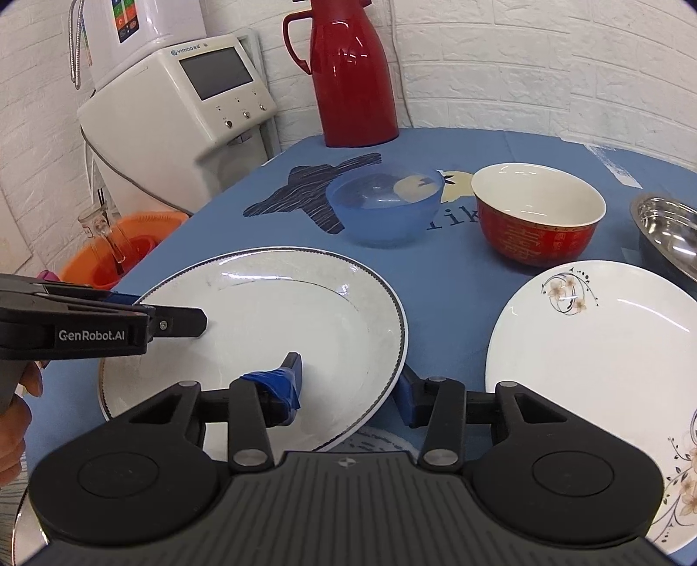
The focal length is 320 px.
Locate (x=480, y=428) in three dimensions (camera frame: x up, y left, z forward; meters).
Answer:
(-0.065, -0.060, 0.128)

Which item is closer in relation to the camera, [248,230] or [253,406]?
[253,406]

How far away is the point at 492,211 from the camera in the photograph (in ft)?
0.650

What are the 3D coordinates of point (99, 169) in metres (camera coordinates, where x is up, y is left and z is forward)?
(0.298, 0.648, 0.624)

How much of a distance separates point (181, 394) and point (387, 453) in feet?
0.193

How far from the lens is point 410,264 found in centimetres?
25.1

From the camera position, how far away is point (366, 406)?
0.122 metres

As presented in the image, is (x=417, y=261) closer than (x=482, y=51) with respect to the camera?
Yes

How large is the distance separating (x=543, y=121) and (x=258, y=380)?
2.091ft

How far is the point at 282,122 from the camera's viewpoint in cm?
66.7

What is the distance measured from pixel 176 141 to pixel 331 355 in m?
0.548

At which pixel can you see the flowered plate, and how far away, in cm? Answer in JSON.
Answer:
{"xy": [601, 362], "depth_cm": 14.5}

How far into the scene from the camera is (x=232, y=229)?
0.355 m

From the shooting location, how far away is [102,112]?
494mm

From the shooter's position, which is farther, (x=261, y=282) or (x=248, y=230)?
(x=248, y=230)

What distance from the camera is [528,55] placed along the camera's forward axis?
1.324 ft

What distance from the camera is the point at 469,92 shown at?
49.7 centimetres

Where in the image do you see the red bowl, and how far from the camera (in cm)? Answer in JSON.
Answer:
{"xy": [538, 213], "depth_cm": 24.7}

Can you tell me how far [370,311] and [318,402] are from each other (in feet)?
0.172
